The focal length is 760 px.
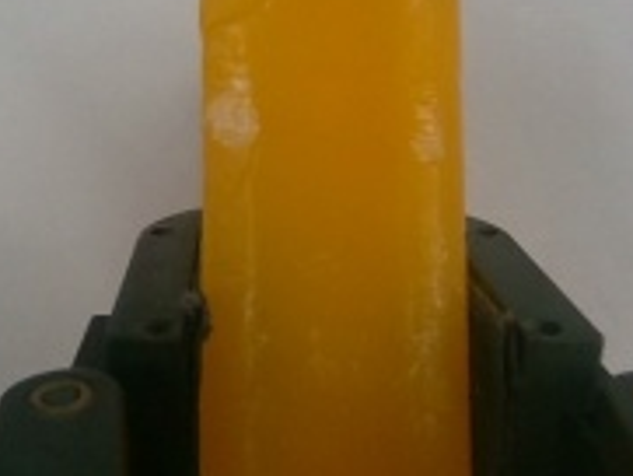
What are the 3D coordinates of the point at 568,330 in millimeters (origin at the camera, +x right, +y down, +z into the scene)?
(25, 9, 78)

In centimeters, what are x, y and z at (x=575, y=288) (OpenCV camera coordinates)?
(5.6, 1.1, 17.1)

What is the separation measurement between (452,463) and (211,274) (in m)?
0.033

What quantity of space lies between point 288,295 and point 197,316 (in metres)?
0.010

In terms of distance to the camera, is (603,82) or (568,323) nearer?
(568,323)

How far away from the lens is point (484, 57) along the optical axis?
174 millimetres

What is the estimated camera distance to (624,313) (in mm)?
171

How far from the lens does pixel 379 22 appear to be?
8.3 centimetres

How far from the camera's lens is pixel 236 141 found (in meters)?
0.083

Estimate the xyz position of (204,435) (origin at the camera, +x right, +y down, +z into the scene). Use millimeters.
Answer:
(-12, 21, 82)

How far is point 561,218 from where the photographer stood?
17.2 cm

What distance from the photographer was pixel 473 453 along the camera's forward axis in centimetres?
8.5

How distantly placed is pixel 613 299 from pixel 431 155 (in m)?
0.104

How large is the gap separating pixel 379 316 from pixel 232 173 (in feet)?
0.073

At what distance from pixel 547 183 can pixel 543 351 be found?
103mm

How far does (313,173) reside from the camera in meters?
0.083

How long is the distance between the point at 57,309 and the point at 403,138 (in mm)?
108

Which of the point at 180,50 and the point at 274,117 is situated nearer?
the point at 274,117

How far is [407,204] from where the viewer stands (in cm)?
8.3

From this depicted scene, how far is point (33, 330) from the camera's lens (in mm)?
163

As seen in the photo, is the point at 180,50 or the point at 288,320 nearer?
the point at 288,320
